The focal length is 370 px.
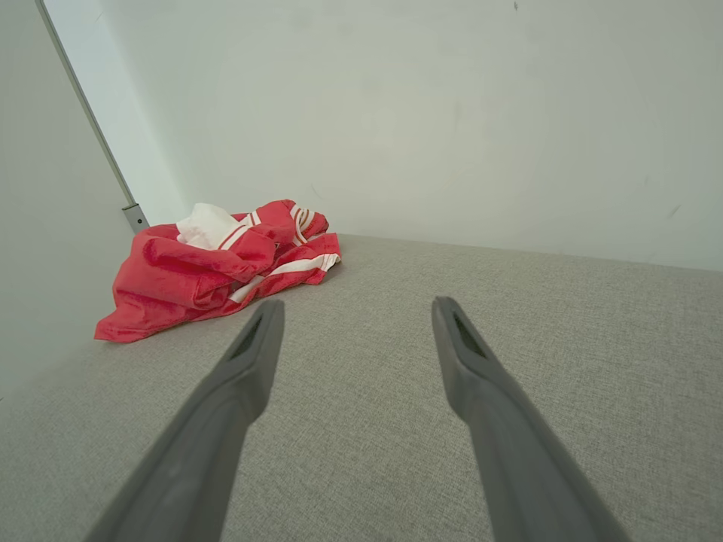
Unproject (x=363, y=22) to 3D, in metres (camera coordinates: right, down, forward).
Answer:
(0.003, -0.357, 0.521)

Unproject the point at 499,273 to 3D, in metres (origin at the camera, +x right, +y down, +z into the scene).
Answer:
(0.129, 0.003, 0.339)

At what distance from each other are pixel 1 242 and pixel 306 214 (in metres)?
0.742

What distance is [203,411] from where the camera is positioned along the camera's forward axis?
0.072 m

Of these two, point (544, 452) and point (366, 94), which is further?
point (366, 94)

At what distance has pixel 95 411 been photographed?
0.991ft

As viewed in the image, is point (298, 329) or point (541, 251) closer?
point (298, 329)

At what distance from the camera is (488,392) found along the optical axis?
7.5 centimetres

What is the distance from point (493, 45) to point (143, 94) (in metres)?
0.897

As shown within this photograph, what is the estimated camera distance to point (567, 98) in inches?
16.36

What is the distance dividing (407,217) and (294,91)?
30.3 cm

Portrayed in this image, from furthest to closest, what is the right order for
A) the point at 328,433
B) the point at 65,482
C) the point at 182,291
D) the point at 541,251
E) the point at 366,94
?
the point at 366,94
the point at 541,251
the point at 182,291
the point at 65,482
the point at 328,433

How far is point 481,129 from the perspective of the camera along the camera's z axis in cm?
48.8

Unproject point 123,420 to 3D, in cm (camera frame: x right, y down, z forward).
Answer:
(-18.2, 11.5, 28.2)

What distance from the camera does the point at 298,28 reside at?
0.589 metres

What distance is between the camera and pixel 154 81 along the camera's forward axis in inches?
34.87

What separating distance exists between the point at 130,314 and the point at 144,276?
0.193ft

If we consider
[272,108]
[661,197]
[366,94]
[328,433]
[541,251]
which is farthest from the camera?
[272,108]

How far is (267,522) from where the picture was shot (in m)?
0.187

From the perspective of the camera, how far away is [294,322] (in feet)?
1.083

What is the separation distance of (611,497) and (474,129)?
0.448 meters

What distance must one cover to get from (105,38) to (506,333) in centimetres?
114.2

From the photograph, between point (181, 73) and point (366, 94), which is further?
point (181, 73)
